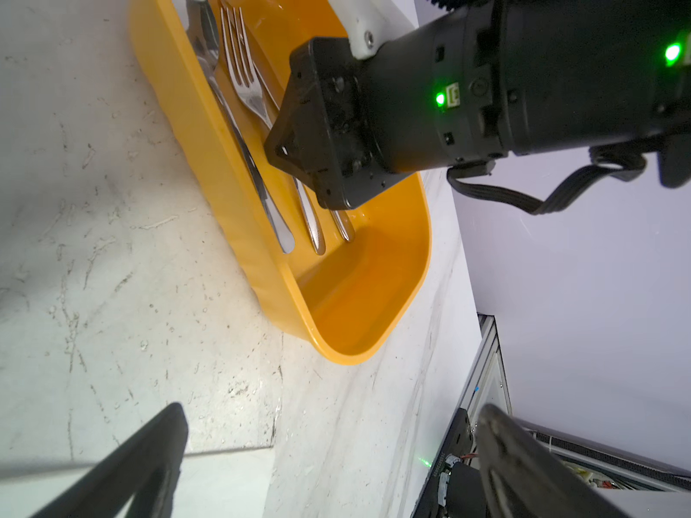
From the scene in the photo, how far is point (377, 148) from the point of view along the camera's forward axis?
5.36 inches

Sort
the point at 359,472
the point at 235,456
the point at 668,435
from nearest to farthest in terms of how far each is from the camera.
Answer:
the point at 235,456 < the point at 359,472 < the point at 668,435

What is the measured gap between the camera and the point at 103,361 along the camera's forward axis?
13.9 cm

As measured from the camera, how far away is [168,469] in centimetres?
8.2

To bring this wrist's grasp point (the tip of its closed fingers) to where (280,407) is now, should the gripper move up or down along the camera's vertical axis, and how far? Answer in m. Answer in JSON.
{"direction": "down", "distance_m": 0.054}

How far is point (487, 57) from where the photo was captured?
0.328ft

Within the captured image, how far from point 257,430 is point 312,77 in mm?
204

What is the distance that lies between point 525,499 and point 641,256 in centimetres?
51.8

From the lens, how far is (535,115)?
0.098 metres

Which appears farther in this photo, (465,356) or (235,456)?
(465,356)

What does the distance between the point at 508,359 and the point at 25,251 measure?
0.746 meters

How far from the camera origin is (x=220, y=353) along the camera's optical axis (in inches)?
7.21

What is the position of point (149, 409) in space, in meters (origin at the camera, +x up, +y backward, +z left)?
(-0.075, -0.153, 0.106)

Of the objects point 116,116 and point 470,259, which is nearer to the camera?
point 116,116

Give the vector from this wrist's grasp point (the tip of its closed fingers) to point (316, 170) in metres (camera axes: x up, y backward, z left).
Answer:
(0.087, -0.036, 0.009)

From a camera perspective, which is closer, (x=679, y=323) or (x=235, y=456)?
(x=235, y=456)

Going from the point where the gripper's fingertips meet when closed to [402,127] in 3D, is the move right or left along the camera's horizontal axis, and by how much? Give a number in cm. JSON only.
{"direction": "right", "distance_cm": 2.8}

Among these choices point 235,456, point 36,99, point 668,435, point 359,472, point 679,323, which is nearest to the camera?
point 36,99

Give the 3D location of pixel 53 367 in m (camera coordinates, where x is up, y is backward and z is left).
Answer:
(-0.046, -0.126, 0.131)

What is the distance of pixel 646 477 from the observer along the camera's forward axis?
558 millimetres

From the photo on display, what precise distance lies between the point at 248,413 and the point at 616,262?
0.543 m

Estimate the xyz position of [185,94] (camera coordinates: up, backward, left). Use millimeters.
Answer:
(67, -124, 70)

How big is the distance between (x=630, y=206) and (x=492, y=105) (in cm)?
45.9

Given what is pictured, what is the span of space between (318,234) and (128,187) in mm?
133

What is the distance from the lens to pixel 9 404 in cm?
11.6

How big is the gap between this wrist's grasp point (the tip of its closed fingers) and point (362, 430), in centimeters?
22.0

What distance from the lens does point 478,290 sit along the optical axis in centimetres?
60.5
